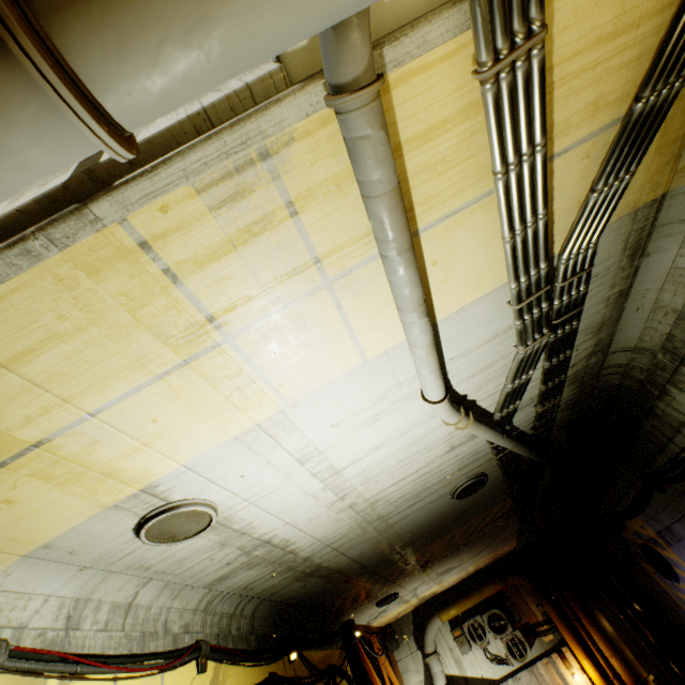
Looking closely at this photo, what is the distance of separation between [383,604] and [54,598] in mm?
10425

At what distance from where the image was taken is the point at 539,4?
1.86m

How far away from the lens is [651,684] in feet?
35.2

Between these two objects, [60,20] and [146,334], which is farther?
[146,334]

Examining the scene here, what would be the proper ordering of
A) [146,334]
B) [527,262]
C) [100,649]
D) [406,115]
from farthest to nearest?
[100,649] > [527,262] > [146,334] > [406,115]

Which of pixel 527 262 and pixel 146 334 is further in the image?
pixel 527 262

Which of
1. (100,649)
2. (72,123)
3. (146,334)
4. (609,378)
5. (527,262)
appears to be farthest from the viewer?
(609,378)

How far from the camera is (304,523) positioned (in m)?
5.23

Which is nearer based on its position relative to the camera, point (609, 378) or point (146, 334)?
point (146, 334)

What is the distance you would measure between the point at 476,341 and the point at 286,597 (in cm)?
681

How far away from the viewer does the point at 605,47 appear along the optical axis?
2.30 m

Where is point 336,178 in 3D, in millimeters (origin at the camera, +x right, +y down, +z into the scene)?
(-37, -1047, 2182)

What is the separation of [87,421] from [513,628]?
17.1 metres

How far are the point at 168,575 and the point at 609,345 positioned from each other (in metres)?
7.21

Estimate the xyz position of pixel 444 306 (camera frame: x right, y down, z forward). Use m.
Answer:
(0.99, -0.35, 3.32)

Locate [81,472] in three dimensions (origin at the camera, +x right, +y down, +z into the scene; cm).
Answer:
(-223, 111, 293)

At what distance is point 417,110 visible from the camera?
2.11 metres

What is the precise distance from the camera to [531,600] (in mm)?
13484

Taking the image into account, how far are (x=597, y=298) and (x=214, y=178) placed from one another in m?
4.57

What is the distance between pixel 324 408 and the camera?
3.62 metres

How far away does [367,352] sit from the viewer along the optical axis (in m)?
3.32

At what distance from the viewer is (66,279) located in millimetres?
1976

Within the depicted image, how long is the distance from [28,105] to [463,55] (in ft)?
7.07
